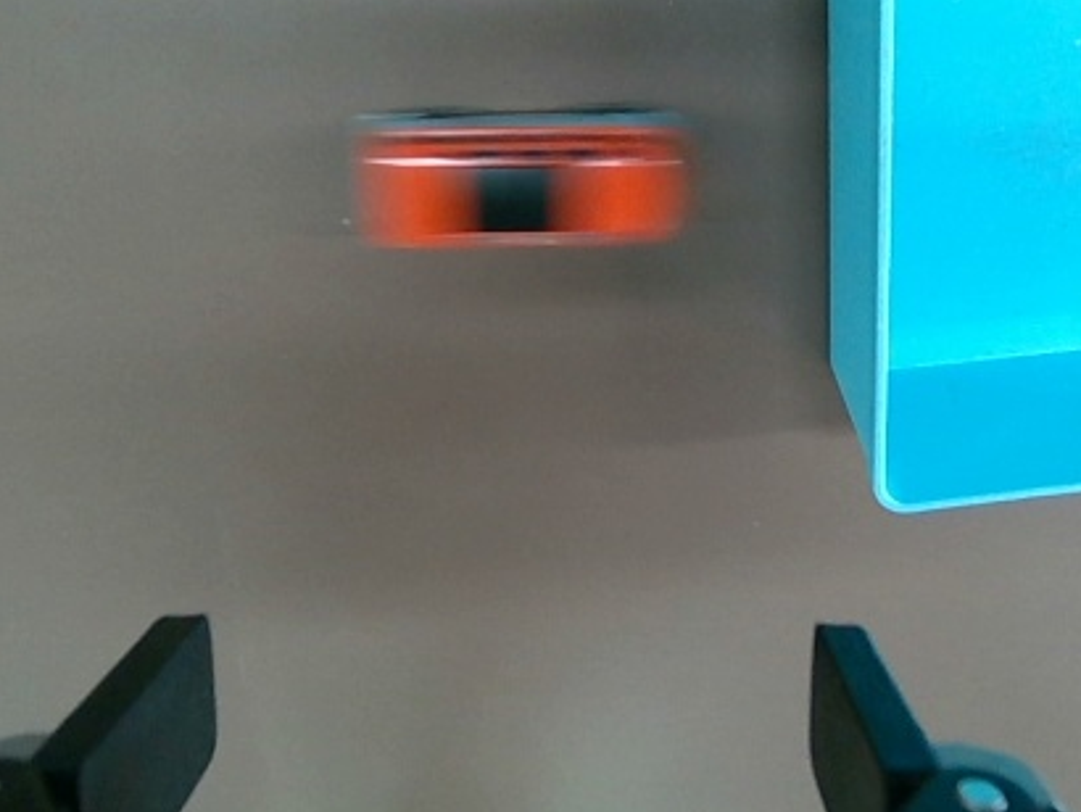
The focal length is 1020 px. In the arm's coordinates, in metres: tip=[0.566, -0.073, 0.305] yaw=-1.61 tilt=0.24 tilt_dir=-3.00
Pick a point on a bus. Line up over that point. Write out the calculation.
Bus: pixel (520, 188)
Going straight down, the gripper lands at: (525, 200)
Offset right in the picture ≈ -0.002 m
Offset up in the picture ≈ 0.005 m
Picture right, in the arm's axes = (cos(yaw), sin(yaw)) = (cos(-1.61), sin(-1.61)) = (-0.039, -0.999)
Picture up, in the arm's axes = (-sin(yaw), cos(yaw)) = (0.999, -0.039)
Move = offset right × picture right + offset up × picture up = -0.002 × (-0.039, -0.999) + 0.005 × (0.999, -0.039) = (0.005, 0.002) m
Goal = tip + move = (0.566, -0.073) + (0.005, 0.002) = (0.571, -0.071) m
Distance to move = √(0.005² + 0.002²) = 0.005 m
Lined up already (within 0.02 m)? 0.005 < 0.02, so yes
